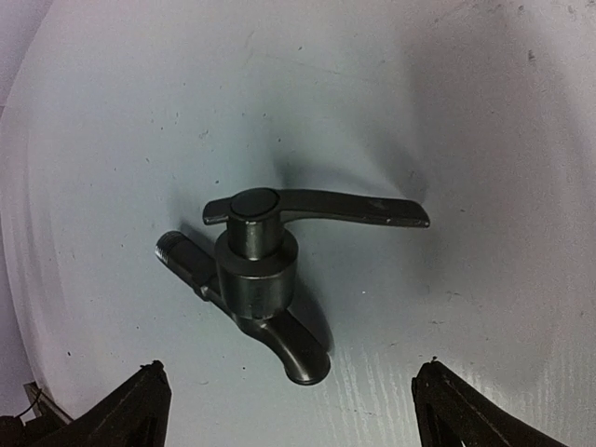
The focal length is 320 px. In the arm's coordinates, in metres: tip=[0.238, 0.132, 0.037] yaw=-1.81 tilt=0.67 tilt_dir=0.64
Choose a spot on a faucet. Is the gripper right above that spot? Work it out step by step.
Faucet: at (249, 279)
Where the gripper would land: (349, 336)
Error right in the image ≈ -0.019 m
Error up in the image ≈ 0.033 m
Image right, in the arm's axes = (cos(yaw), sin(yaw)) = (cos(-1.81), sin(-1.81)) = (-0.237, -0.972)
Image up, in the arm's axes = (-sin(yaw), cos(yaw)) = (0.972, -0.237)
Move = error right · image right + error up · image up = -0.019 · (-0.237, -0.972) + 0.033 · (0.972, -0.237) = (0.037, 0.011) m
Goal = tip + move = (0.238, 0.132) + (0.037, 0.011) = (0.275, 0.143) m
Length of the move = √(0.037² + 0.011²) = 0.039 m
Lined up (within 0.02 m)? 0.039 ≥ 0.02, so no
